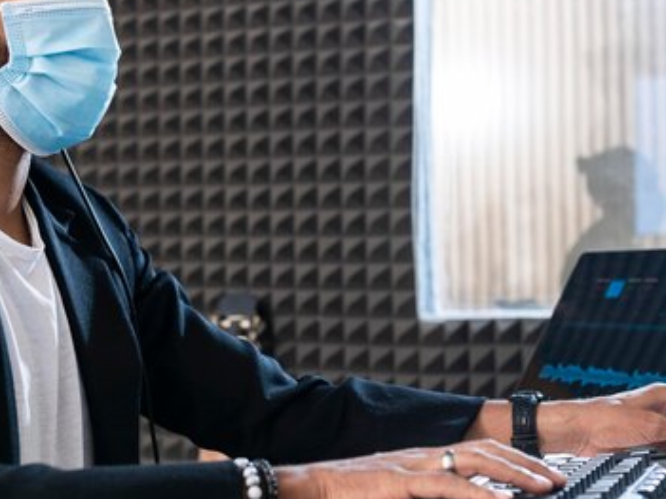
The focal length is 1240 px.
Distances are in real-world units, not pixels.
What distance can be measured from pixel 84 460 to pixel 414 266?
132 cm

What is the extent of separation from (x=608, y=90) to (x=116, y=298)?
56.3 inches

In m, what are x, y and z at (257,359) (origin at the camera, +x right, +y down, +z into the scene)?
(-0.09, 0.12, 1.40)

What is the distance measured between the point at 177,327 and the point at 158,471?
0.62 metres

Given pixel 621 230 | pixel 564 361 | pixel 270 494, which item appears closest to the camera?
pixel 270 494

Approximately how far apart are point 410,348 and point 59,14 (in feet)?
4.48

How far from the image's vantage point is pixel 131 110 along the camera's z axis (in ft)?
9.05

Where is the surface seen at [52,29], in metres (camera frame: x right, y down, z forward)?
(-0.30, -0.23, 1.31)

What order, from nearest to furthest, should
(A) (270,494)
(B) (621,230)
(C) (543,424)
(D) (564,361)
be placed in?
(A) (270,494) < (C) (543,424) < (D) (564,361) < (B) (621,230)

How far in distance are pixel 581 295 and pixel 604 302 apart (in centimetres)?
4

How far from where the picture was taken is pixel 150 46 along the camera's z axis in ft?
9.01

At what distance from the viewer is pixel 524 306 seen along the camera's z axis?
2.53m

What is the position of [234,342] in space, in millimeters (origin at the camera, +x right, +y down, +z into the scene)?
(-113, 106, 1423)

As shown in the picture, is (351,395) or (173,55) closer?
(351,395)

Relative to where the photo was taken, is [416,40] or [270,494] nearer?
[270,494]

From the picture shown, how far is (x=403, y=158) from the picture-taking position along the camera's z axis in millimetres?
2535

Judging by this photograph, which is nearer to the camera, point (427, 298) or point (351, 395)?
point (351, 395)

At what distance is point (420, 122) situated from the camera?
257 cm

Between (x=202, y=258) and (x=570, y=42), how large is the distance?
901 millimetres

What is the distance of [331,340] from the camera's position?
2.59 m

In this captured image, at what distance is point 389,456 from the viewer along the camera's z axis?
90 cm

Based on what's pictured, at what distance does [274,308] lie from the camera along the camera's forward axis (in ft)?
8.63

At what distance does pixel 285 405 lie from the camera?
137cm
